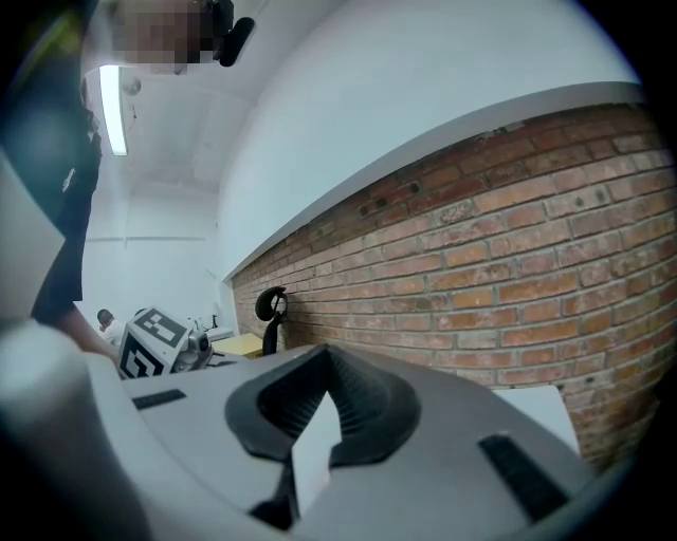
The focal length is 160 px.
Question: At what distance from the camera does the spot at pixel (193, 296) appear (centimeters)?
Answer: The camera is 163.3 cm from the spot at pixel (193, 296).

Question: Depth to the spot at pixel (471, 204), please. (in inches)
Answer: Maybe 12.7 in.

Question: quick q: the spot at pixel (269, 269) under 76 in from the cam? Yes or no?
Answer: yes

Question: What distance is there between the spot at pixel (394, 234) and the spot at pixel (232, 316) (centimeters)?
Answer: Just about 224.3 cm.

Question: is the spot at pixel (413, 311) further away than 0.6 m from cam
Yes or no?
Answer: no

